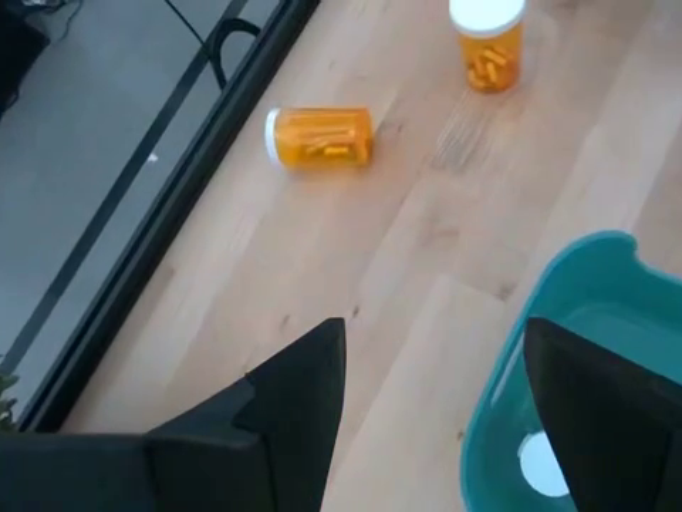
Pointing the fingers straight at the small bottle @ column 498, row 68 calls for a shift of 5.7 centimetres to the right and 7.1 centimetres up.
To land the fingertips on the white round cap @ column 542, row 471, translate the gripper 5.2 centimetres to the right, 9.5 centimetres down and 5.6 centimetres forward.
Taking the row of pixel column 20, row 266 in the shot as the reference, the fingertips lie below it.
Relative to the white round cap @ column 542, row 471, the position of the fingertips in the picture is higher.
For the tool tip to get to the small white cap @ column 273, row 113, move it 9.5 centimetres to the left, 4.3 centimetres up and 23.4 centimetres forward.
